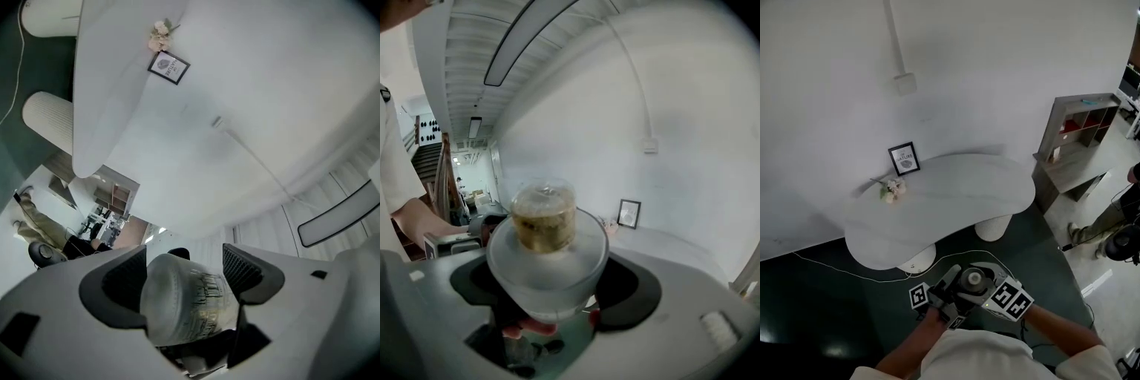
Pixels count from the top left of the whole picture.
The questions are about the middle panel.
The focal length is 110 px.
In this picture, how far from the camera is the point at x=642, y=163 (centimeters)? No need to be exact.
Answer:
70 centimeters, roughly.
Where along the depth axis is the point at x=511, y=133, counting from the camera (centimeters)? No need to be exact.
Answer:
Somewhere near 178 centimeters.
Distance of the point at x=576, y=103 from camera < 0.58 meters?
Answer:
No
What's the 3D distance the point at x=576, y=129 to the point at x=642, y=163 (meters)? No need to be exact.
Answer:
Straight line: 0.63 meters.
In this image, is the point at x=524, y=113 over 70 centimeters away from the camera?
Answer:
Yes
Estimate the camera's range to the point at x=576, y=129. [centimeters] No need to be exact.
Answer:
About 96 centimeters.
